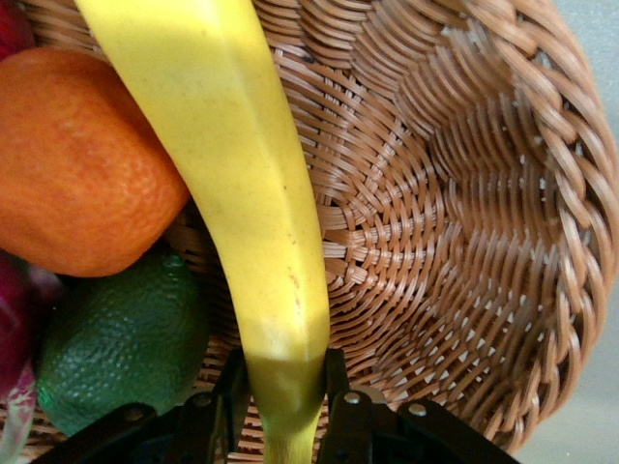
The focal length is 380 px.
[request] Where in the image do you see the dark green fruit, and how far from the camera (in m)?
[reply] x=121, y=338, 0.14m
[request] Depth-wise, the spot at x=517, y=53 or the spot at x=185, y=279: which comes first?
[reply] The spot at x=517, y=53 is closer.
